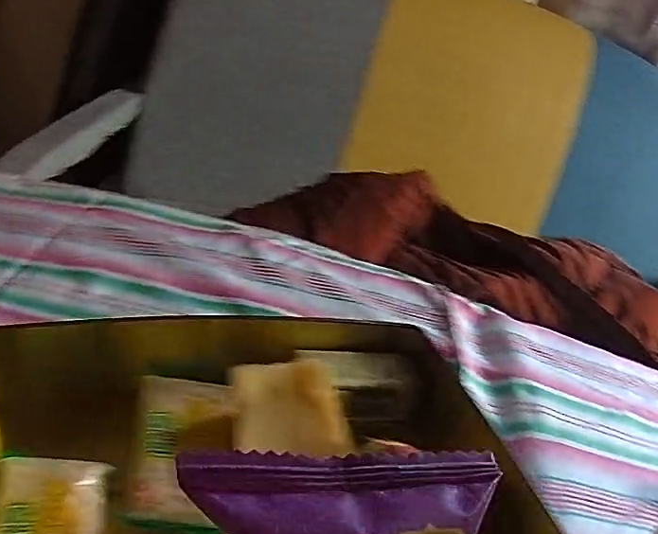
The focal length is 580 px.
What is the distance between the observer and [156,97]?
1.002m

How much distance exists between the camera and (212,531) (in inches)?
9.58

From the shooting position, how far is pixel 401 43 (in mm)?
979

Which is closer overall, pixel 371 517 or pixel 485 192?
pixel 371 517

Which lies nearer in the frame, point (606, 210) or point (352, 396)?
point (352, 396)

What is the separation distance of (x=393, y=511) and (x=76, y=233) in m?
0.461

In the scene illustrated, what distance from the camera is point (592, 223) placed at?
1.052 m

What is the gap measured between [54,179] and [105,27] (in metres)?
0.443

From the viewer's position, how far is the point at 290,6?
0.967 m

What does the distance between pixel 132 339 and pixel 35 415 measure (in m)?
0.072

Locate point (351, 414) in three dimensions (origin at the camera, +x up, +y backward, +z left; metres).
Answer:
(-0.089, -0.343, -0.014)

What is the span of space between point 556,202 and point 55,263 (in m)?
0.892

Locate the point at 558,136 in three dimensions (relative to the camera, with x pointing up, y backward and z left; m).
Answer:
(0.262, -1.015, -0.415)

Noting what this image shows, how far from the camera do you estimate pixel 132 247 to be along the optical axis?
47.8cm

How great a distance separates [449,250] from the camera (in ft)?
2.272

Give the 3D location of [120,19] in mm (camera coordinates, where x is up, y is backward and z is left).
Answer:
(503, -1012, 390)

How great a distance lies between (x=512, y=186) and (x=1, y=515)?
0.989m

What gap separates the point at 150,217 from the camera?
1.754 feet

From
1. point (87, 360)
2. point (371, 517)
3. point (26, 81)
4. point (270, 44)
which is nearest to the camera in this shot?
point (371, 517)

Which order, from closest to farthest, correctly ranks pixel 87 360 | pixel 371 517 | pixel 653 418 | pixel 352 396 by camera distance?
pixel 371 517 < pixel 87 360 < pixel 352 396 < pixel 653 418

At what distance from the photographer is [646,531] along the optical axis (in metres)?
0.336

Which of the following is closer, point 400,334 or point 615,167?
point 400,334

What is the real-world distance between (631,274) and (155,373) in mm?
666
